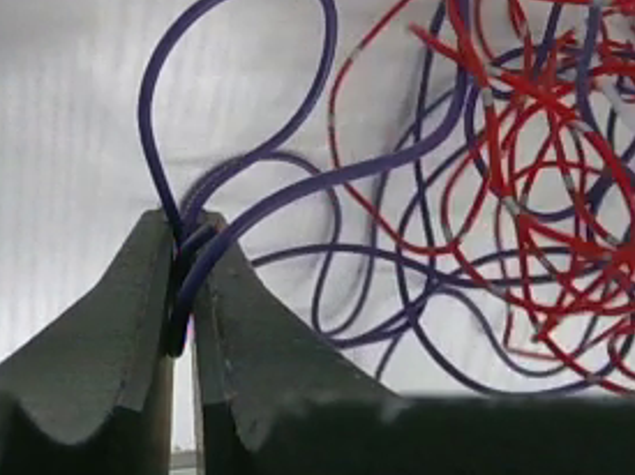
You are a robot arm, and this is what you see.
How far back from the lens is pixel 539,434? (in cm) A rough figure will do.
Approximately 3 cm.
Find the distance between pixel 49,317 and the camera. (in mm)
Approximately 210 mm.
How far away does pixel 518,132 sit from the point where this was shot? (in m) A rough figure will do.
Approximately 0.23 m.
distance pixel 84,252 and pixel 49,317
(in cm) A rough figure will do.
Approximately 2 cm.
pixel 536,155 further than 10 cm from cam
Yes.
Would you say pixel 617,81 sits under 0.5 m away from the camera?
Yes.
